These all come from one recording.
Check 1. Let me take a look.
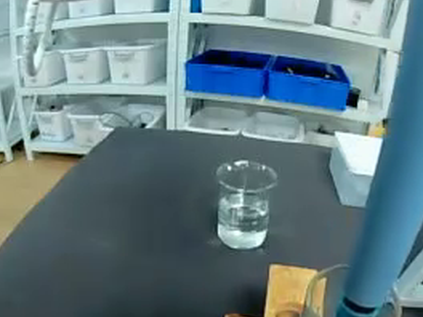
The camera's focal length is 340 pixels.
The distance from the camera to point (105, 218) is 1.4 ft.
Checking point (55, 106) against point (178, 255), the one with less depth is point (178, 255).
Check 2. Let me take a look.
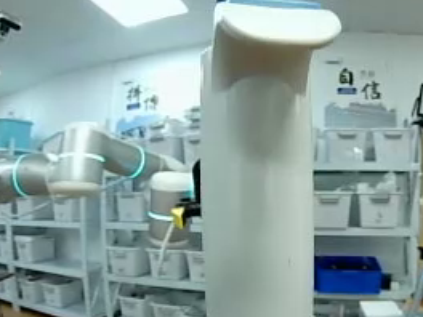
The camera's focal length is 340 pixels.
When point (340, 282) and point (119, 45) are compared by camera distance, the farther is point (119, 45).
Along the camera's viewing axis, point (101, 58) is 11.3 ft out.
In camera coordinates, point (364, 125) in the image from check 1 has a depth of 6.8 ft.
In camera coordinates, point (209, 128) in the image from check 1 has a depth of 6.3 ft.
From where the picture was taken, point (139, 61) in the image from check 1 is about 6.0 ft away.
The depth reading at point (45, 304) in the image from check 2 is 9.4 ft.
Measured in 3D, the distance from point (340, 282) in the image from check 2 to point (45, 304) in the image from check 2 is 9.1 ft.
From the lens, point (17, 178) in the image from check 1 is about 6.8 ft away.
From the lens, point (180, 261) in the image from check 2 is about 7.8 ft away.
